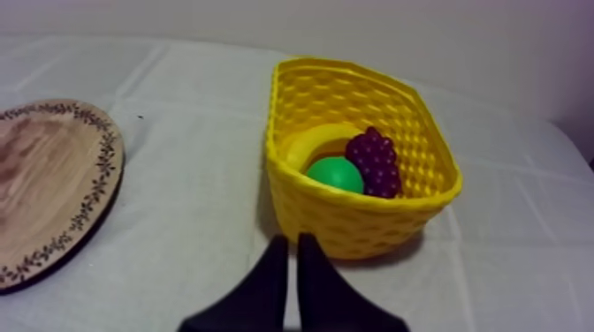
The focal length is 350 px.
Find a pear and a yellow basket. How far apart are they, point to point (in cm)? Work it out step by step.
Pear: pixel (334, 174), depth: about 32.9 cm
Yellow basket: pixel (354, 221), depth: about 25.6 cm
Offset in the image plane: about 3.5 cm
Depth offset = 32.9 - 25.6 = 7.3 cm
Distance = sqrt(offset in the image plane^2 + depth offset^2) = sqrt(3.5^2 + 7.3^2) = 8.1 cm
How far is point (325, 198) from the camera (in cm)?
24.0
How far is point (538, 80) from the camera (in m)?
0.635
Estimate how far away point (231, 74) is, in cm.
53.1
